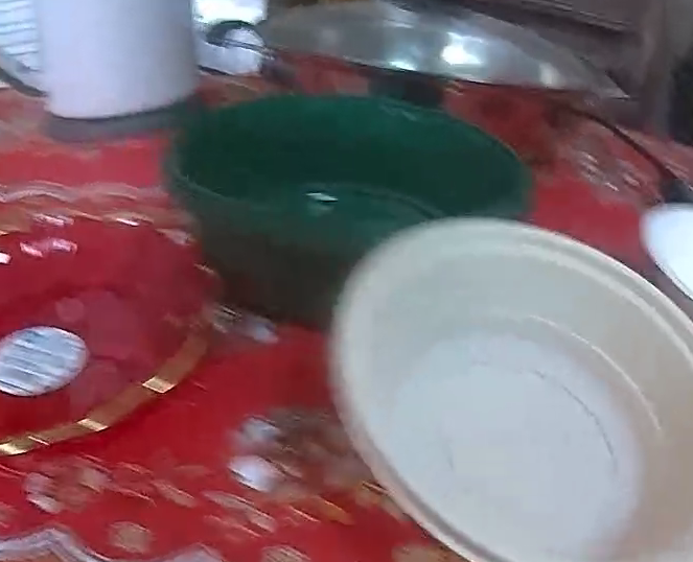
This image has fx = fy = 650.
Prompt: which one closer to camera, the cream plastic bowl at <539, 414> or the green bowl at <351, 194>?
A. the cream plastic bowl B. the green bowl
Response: A

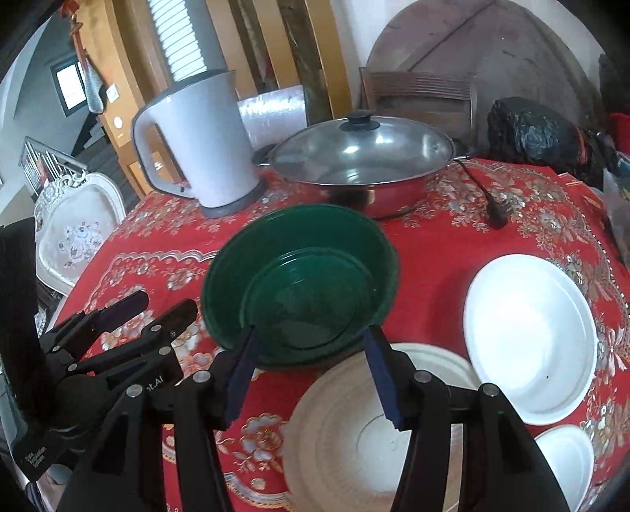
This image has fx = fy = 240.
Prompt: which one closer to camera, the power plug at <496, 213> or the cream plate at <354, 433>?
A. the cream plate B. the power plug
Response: A

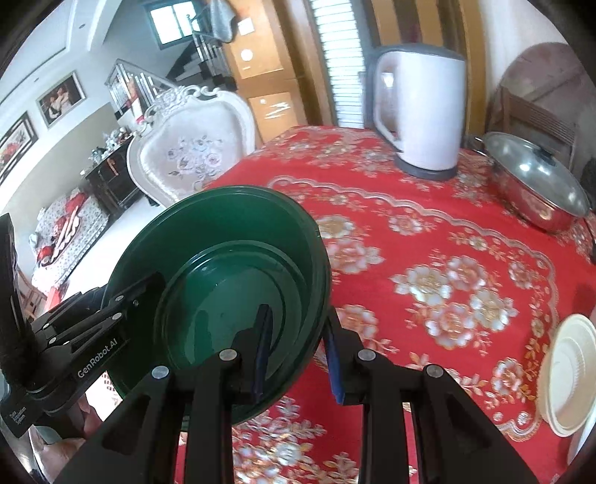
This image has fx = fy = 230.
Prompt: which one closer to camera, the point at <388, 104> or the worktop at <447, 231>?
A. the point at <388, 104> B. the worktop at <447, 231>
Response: B

